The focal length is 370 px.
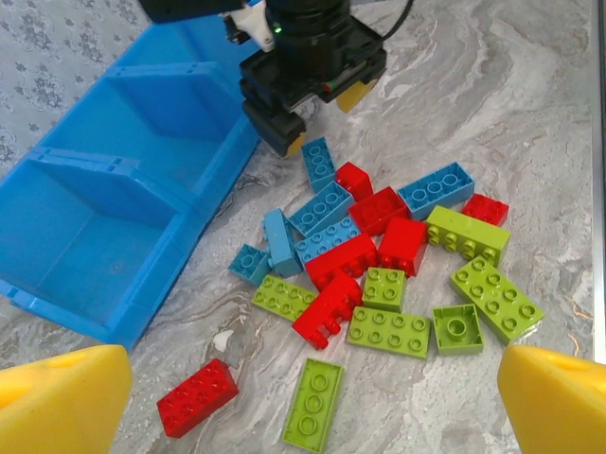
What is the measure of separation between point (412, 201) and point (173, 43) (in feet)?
1.570

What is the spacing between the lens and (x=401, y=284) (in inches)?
12.18

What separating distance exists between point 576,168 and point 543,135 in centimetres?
5.0

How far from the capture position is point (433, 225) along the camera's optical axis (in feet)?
1.043

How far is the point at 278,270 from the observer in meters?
0.357

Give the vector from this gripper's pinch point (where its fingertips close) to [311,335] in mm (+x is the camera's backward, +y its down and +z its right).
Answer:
(-205, 51, 2)

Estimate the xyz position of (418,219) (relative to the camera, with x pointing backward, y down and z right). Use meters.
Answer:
(-0.352, -0.007, 0.104)

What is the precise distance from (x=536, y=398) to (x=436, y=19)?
0.581 metres

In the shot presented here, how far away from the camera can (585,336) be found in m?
0.264

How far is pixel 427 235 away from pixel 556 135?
6.79 inches

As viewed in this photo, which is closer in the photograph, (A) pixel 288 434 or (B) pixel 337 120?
(A) pixel 288 434

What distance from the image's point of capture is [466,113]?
0.415m

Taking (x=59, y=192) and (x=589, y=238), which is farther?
(x=59, y=192)

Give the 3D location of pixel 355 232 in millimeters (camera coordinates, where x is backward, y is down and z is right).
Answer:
(-348, 4, 45)

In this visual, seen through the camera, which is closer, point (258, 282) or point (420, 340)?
point (420, 340)

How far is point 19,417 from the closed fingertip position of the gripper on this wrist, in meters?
0.059

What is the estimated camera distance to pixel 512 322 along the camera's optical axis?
266 mm

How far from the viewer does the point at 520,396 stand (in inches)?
3.32

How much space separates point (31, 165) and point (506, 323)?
1.751 feet

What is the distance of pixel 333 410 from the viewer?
28.4 centimetres

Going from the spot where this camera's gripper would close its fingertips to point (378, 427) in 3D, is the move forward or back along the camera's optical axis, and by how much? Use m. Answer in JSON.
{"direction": "forward", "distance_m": 0.180}

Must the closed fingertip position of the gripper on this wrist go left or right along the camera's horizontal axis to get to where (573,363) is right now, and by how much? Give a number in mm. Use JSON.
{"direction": "right", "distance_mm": 55}

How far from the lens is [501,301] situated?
0.907 ft

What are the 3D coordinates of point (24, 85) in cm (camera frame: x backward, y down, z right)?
(-55.6, -21.5, -42.9)

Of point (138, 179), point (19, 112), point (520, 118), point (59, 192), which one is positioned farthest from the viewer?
point (19, 112)

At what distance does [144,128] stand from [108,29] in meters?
0.249

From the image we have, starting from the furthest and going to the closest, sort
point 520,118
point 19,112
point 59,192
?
point 19,112 → point 59,192 → point 520,118
